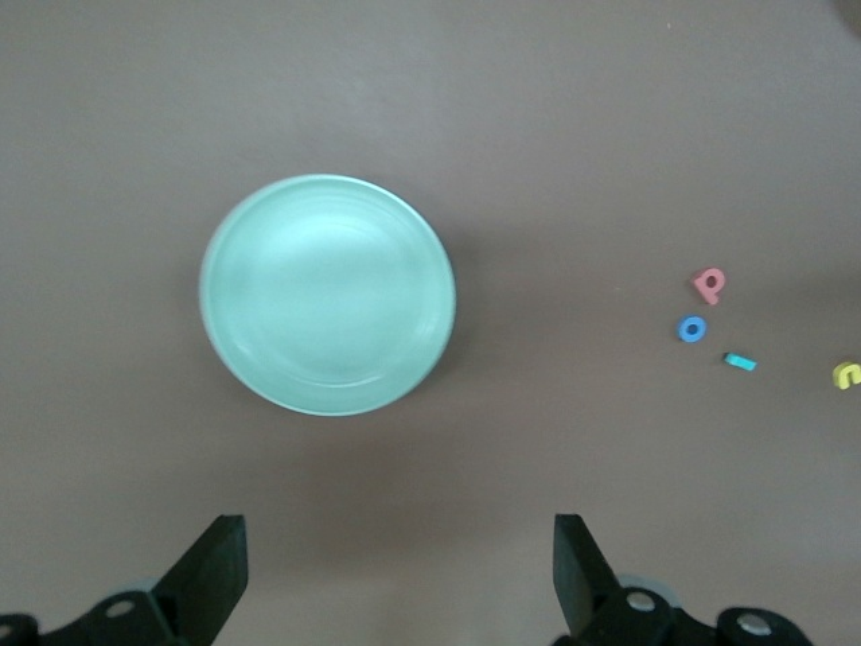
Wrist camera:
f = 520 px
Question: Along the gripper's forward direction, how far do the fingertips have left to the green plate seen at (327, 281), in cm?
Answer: Approximately 27.5 centimetres.

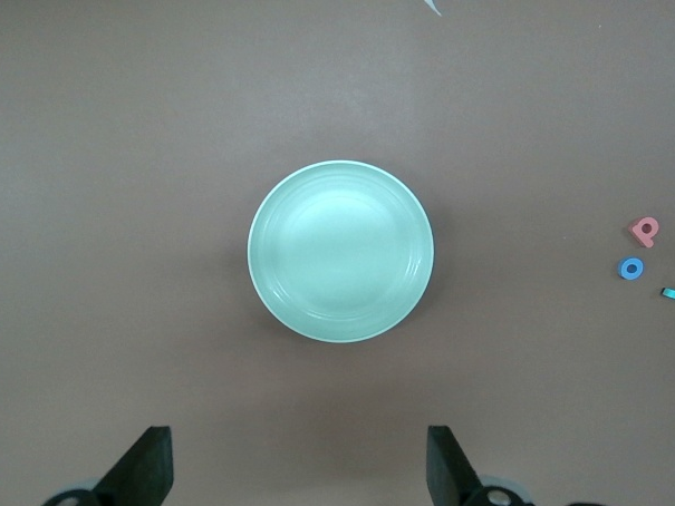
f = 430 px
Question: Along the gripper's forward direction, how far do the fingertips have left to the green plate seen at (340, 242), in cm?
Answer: Approximately 32.0 centimetres.

